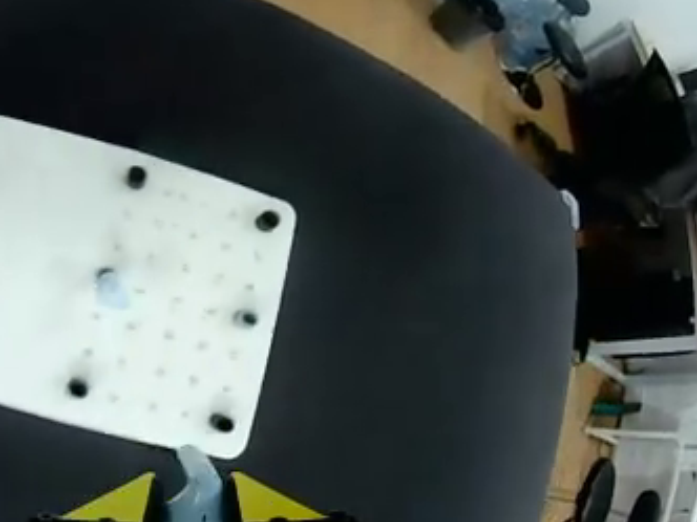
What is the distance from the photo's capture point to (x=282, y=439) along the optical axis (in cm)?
25.2

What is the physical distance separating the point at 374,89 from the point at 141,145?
0.20 m

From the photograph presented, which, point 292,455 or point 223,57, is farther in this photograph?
point 223,57

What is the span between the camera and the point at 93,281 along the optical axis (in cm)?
20.5

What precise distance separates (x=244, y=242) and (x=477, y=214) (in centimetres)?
22.7

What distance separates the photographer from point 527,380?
0.40 metres

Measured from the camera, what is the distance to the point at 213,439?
0.23 m

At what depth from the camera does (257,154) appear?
0.28 m

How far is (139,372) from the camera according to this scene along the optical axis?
0.687ft

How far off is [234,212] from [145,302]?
7.6 centimetres

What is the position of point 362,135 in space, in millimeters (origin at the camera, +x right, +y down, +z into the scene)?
(14, -96, 334)

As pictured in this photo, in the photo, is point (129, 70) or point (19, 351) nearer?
point (19, 351)

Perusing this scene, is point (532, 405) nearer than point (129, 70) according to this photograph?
No

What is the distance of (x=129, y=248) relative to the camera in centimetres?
21.9

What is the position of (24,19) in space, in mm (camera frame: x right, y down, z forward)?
(-199, -178, 211)

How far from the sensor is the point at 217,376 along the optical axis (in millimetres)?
233

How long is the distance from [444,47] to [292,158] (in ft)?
5.67
